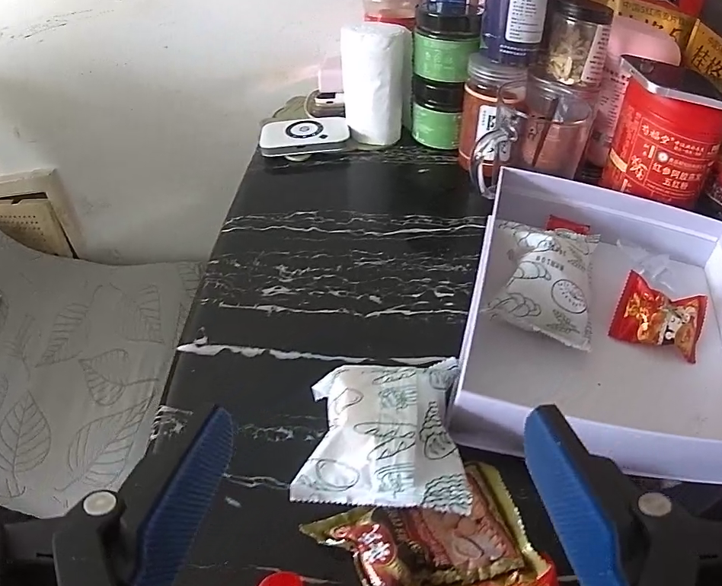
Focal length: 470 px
(1) Point <287, 450> and point <167, 71>: which one is nearer to the camera?
Solution: Point <287, 450> is closer.
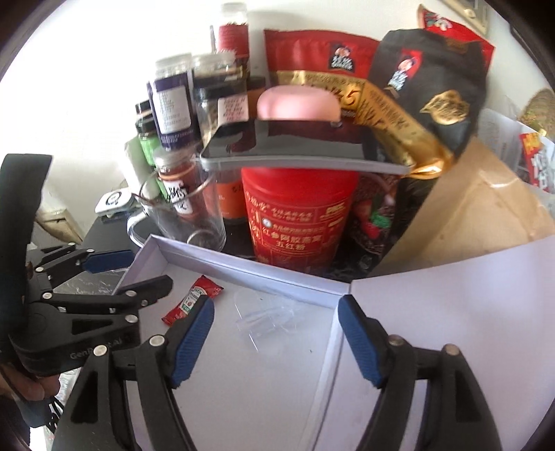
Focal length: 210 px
(2) Point <125, 290> and point <113, 207>: which one is nearer to the camera?
Solution: Point <125, 290> is closer.
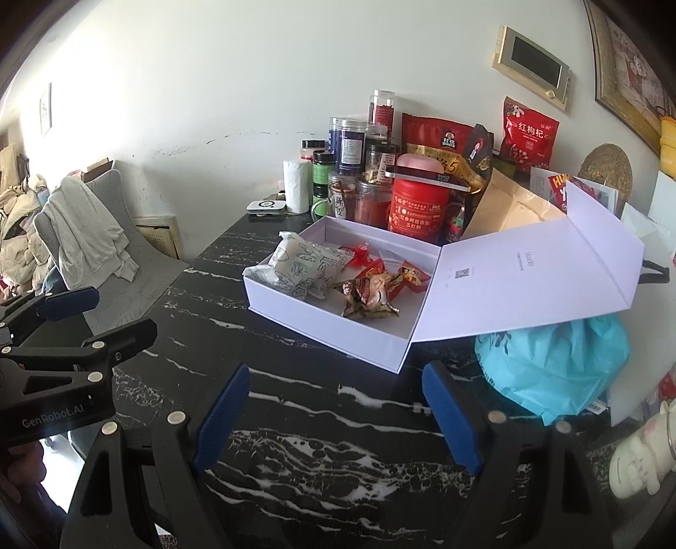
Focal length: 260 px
(3) Point <260, 447> and point <151, 108>: which one is nearer to the camera?
Solution: Point <260, 447> is closer.
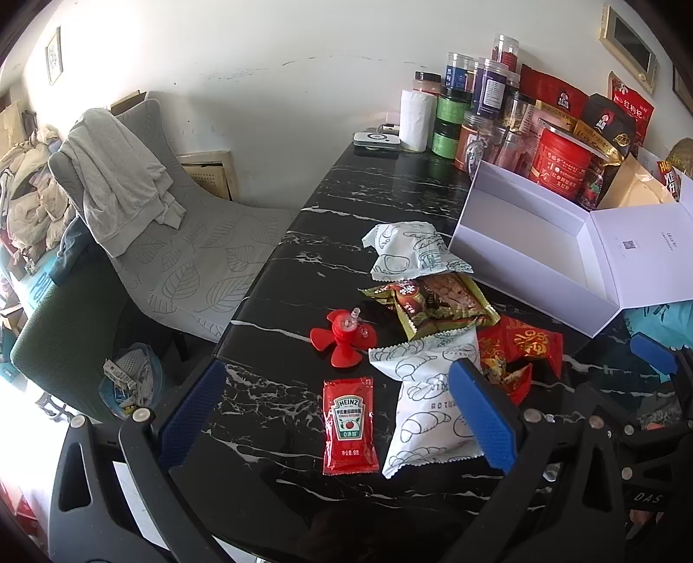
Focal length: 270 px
(4) Point <477, 125> and point <224, 407>: which one is nearer to the camera?
Solution: Point <224, 407> is closer.
